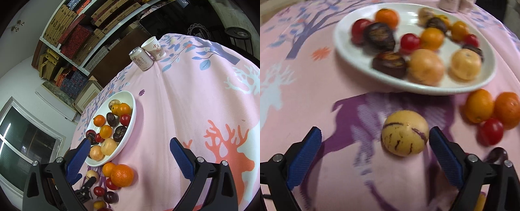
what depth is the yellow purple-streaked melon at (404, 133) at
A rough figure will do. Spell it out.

One hundred seven millimetres

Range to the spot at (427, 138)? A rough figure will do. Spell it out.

One hundred sixteen millimetres

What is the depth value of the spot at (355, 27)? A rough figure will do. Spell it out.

One hundred seventy-one millimetres

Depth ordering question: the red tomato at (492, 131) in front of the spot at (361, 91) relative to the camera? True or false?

True

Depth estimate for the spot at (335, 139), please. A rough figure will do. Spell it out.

One hundred thirty millimetres

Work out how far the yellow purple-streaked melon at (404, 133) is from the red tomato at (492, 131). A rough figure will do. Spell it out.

Ninety-four millimetres

